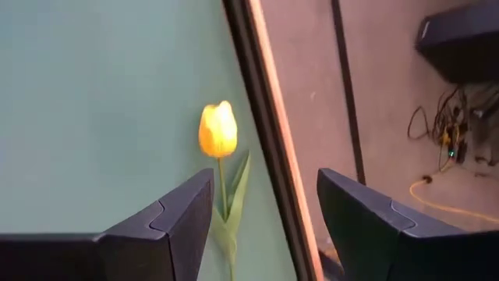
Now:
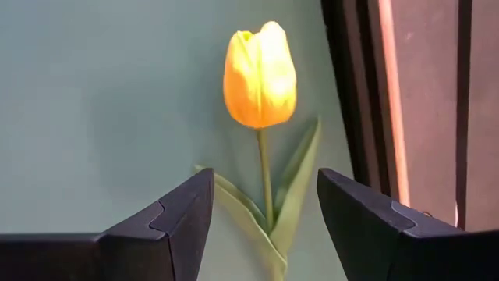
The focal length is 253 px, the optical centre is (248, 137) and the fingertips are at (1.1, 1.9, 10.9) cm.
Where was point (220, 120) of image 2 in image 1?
[195, 153]
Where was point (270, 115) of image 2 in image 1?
[224, 149]
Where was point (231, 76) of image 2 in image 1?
[203, 128]
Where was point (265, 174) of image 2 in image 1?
[222, 183]
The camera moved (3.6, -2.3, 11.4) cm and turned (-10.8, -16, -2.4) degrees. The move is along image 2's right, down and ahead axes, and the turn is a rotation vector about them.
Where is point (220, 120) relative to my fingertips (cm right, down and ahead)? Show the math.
In image 1: (195, 153)
Lens distortion: small
With the camera's turn undone = (195, 153) rotated by (10.8, 16, 2.4) degrees = (267, 104)
Shift in x = 267 - 220 = 47 px
Pixels from centre = 267 - 248 = 19 px
Depth = (focal length * move right - pixels from centre * move ahead) / shift = (253 * 3.6 - 19 * 11.4) / 47 = (910.8 - 216.6) / 47 = 694.2 / 47 = 14.8 cm
Right of the camera = (x - centre x) * depth / focal length = (220 - 248) * 14.8 / 253 = -1.6 cm
Down from the camera = (y - centre y) * depth / focal length = (120 - 137) * 14.8 / 253 = -1.0 cm
From the fingertips = (right, down, depth) - fingertips = (-1.6, -1.0, 14.8) - (1.1, 1.9, 10.9) = (-2.7, -2.9, 3.9) cm
Would the fingertips close on that exact spot? no
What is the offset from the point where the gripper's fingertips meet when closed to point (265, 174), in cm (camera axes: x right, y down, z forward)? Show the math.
In image 1: (222, 183)
Lens distortion: small
With the camera's turn undone = (222, 183) rotated by (10.8, 16, 2.4) degrees = (292, 135)
Shift in y = 135 - 174 = -39 px
Pixels from centre = 135 - 137 = -2 px
Depth = (focal length * move down - pixels from centre * move ahead) / shift = (253 * (-2.3) - (-2) * 11.4) / (-39) = (-581.9 - (-22.8)) / (-39) = -559.1 / (-39) = 14.3 cm
Right of the camera = (x - centre x) * depth / focal length = (265 - 248) * 14.3 / 253 = 1.0 cm
Down from the camera = (y - centre y) * depth / focal length = (174 - 137) * 14.3 / 253 = 2.1 cm
From the fingertips = (right, down, depth) - fingertips = (1.0, 2.1, 14.3) - (1.1, 1.9, 10.9) = (-0.1, 0.2, 3.4) cm
Would the fingertips close on that exact spot? no
